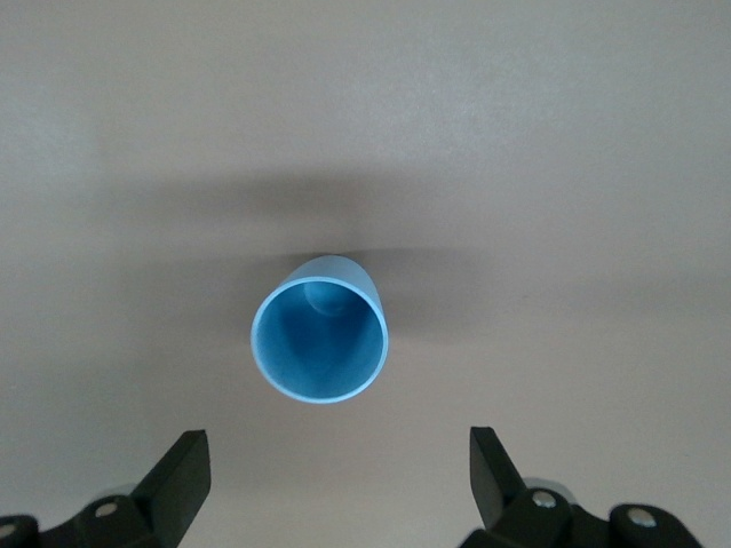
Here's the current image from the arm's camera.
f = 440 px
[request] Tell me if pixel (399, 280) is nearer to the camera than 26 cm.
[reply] no
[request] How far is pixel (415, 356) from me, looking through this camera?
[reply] 37.5 cm
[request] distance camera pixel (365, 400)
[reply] 38.8 cm
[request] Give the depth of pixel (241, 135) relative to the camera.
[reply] 32.9 cm
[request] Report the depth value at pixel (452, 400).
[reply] 38.6 cm
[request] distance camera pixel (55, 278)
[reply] 36.3 cm
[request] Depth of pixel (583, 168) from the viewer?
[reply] 33.0 cm
